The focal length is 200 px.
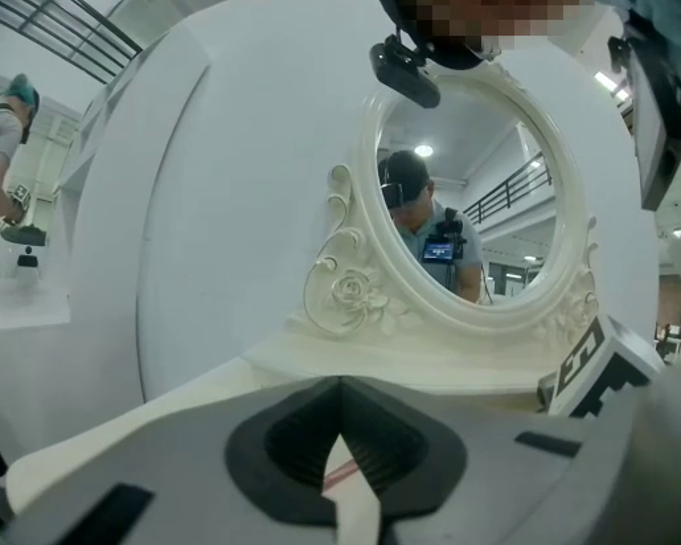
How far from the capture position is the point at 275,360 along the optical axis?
229 millimetres

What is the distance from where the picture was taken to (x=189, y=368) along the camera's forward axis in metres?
0.487

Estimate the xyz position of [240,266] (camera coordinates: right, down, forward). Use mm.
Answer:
(-242, -15, 448)

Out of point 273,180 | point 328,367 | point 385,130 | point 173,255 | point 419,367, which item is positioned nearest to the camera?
point 328,367

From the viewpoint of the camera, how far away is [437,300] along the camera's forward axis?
305 mm

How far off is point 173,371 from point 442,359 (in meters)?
0.786

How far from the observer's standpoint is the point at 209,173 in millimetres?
492

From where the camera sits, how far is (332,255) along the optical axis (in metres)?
0.348

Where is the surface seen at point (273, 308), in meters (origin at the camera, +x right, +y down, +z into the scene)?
(-0.148, 0.080, 0.420)

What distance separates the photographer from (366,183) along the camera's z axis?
0.334 m

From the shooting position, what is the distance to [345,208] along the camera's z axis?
0.349 m

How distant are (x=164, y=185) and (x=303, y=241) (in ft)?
2.026

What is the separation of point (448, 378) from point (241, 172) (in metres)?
0.624

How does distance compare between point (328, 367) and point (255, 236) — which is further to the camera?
point (255, 236)

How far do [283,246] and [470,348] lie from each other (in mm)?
413

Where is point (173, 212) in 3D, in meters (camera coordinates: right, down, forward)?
(-0.541, -0.200, 0.521)

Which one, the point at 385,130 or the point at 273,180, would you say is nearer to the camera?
the point at 385,130

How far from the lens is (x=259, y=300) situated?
0.431m

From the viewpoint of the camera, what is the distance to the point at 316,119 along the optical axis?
412 millimetres

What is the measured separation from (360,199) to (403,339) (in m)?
0.256

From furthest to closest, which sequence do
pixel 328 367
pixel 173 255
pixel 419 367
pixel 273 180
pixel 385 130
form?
pixel 173 255
pixel 273 180
pixel 385 130
pixel 419 367
pixel 328 367

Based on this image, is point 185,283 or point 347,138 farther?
point 185,283

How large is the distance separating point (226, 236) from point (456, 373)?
1.860 feet
